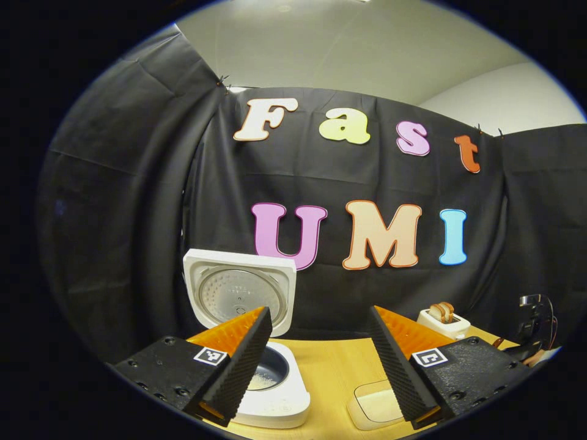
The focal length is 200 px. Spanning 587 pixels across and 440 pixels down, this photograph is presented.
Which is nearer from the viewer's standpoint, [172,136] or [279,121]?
[172,136]

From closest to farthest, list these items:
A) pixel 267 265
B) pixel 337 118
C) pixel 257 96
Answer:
pixel 267 265 → pixel 337 118 → pixel 257 96

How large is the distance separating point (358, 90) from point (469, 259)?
198.9 centimetres

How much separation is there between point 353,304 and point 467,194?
2.687 feet

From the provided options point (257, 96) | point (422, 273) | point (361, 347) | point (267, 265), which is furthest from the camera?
point (257, 96)

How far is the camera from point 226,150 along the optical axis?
32.08 inches

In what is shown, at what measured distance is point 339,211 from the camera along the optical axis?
73.3cm

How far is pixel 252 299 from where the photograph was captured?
1.231 feet

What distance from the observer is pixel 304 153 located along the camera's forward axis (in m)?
0.784

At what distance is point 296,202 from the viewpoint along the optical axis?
771mm

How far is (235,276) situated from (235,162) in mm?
636

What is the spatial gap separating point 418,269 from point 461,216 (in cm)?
36.2

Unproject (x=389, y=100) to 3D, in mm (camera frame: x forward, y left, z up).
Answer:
(757, -472, 731)

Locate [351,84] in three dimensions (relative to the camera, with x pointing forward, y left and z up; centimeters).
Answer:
(144.1, -51.1, 155.1)

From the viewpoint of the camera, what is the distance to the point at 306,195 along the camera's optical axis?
763 millimetres

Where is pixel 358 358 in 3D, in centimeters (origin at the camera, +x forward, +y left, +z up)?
(48.4, -20.1, -54.5)

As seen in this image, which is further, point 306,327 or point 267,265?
point 306,327

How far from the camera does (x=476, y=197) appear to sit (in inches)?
25.65

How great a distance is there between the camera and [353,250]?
0.710 meters

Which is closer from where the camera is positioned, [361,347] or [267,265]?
[267,265]

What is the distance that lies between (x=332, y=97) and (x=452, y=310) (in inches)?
46.11

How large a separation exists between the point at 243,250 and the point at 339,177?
511 millimetres

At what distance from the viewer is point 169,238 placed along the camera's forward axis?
63.1 cm
